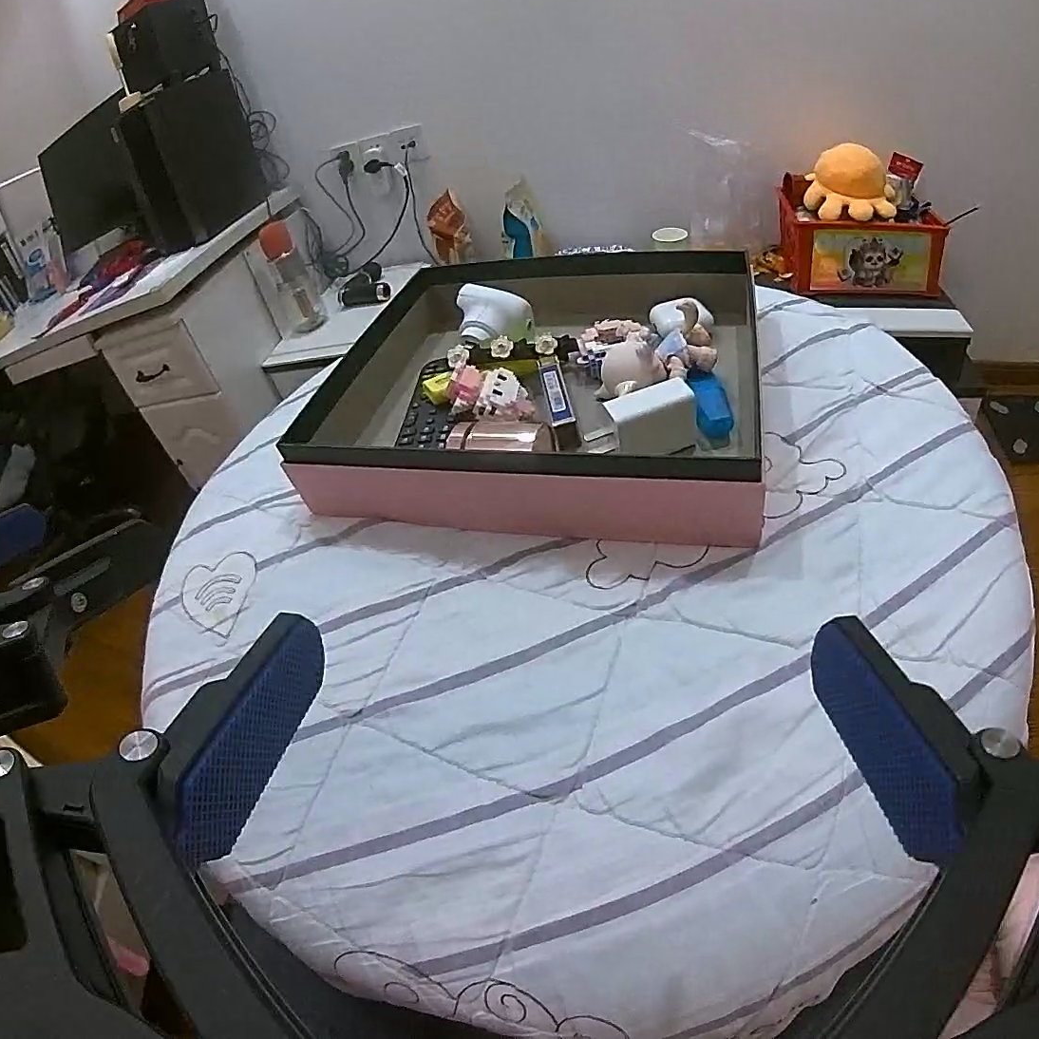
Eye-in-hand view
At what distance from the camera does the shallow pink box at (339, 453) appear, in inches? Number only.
12.6
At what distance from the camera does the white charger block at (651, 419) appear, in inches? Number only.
12.7
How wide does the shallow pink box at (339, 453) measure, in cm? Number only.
30.0
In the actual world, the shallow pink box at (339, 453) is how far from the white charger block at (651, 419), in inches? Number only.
7.0
